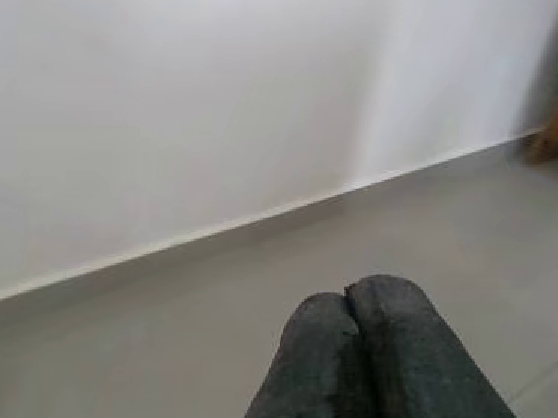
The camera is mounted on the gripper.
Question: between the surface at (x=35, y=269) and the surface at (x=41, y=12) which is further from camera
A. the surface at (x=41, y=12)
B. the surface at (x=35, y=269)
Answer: B

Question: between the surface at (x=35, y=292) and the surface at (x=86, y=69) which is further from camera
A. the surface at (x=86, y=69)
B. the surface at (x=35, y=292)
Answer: B

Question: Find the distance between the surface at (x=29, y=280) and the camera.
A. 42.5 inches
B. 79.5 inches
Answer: A

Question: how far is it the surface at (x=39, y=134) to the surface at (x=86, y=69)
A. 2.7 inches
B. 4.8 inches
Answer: B

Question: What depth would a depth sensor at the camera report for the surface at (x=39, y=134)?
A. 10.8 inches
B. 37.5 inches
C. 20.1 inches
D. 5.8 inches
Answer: B

